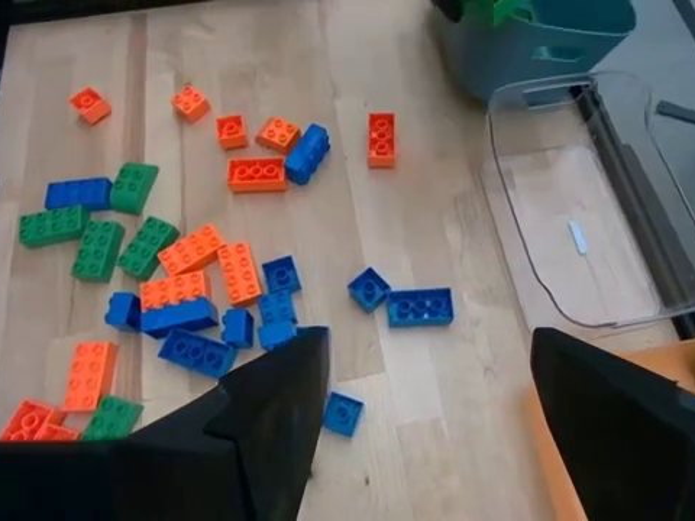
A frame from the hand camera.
the 3d offset from hand to the orange block seen at (94, 353) in hand frame
Reply in plain English.

The fingertips need to go 0.293 m left, 0.180 m down and 0.289 m forward.

Given the gripper's current pointing direction, how far ahead of the fingertips is the blue block seen at (416, 306)? Reply in plain English.

I'd say 0.333 m.

